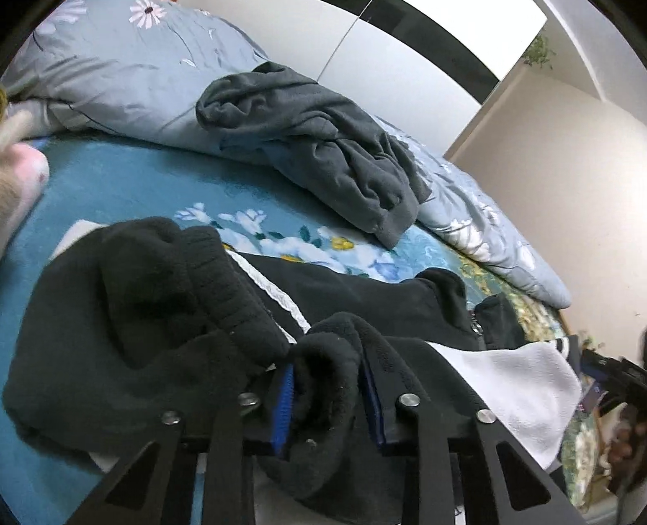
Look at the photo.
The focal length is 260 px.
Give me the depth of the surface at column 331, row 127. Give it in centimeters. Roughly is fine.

The depth is 25 cm.

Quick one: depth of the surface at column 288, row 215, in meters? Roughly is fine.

Looks like 0.27 m.

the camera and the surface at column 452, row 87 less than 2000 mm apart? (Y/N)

Y

